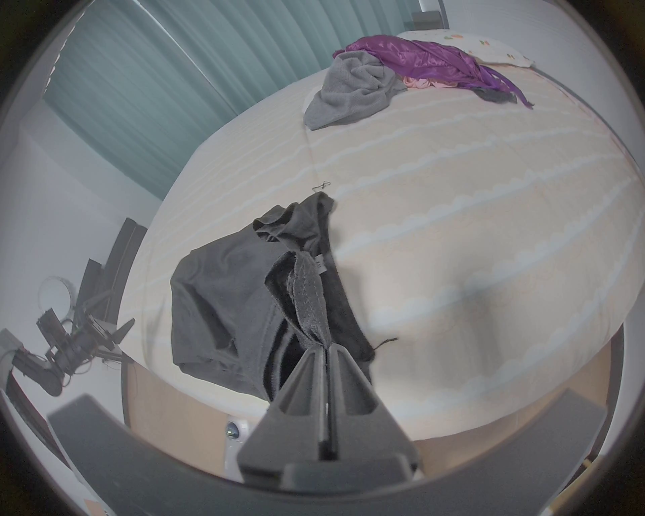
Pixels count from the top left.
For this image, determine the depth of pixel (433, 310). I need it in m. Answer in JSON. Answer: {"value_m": 0.12}
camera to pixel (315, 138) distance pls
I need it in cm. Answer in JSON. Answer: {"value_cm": 30}
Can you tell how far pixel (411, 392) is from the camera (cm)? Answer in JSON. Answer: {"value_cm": 10}
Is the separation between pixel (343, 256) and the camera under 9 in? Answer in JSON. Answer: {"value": true}
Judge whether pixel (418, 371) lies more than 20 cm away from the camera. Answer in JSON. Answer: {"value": false}
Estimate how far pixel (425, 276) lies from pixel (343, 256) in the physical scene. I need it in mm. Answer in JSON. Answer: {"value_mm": 79}
